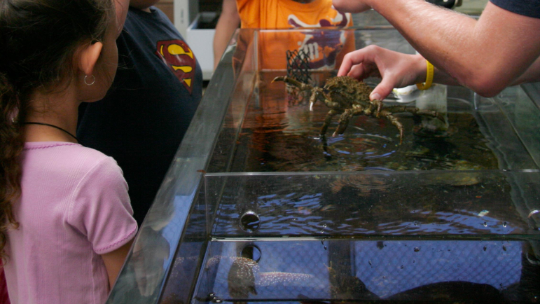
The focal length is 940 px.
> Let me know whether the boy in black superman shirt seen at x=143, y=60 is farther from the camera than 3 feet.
yes
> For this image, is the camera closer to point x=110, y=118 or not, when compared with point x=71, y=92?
no
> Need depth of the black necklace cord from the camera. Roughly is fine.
Measured from the camera, the black necklace cord is 5 feet away.
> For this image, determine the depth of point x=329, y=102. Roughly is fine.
The range from the camera to point x=329, y=102 is 6 feet.
